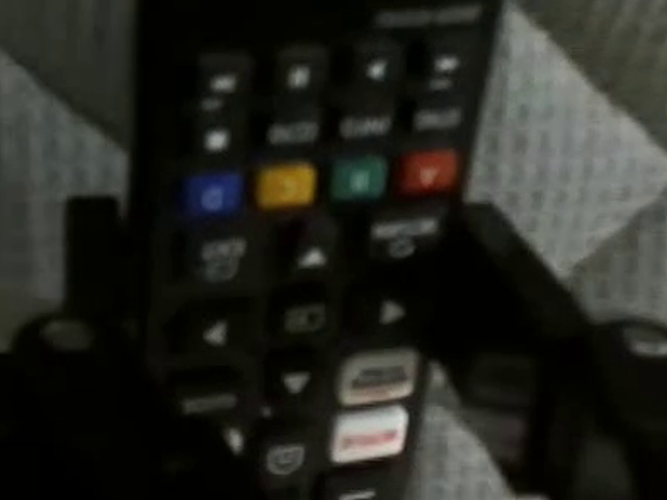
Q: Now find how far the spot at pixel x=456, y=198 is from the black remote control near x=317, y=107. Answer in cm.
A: 2.3 cm
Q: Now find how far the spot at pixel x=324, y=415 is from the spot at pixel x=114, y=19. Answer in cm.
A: 6.0 cm
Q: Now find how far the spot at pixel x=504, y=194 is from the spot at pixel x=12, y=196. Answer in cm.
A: 7.4 cm
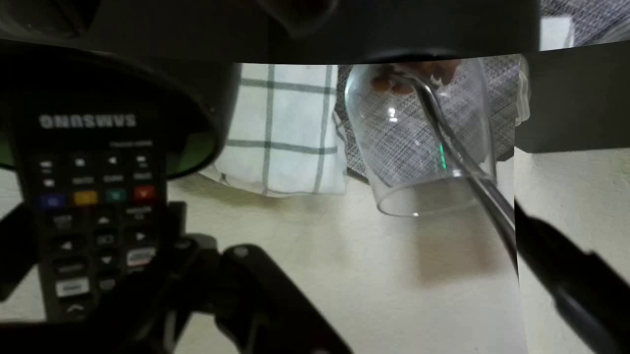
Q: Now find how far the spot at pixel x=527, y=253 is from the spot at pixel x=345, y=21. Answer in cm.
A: 9.8 cm
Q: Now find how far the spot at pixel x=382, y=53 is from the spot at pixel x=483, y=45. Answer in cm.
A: 2.4 cm
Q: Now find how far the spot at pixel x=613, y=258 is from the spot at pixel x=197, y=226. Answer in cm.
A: 40.9 cm
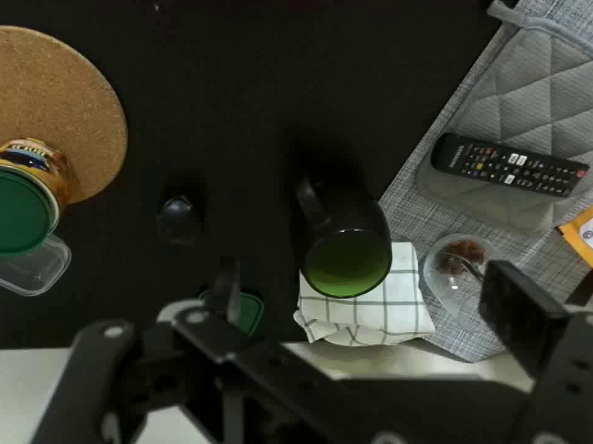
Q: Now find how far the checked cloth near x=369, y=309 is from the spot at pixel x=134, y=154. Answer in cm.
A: 32.3 cm
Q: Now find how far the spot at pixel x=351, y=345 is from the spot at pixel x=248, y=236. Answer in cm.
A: 20.3 cm
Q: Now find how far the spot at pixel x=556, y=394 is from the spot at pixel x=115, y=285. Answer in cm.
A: 55.8 cm
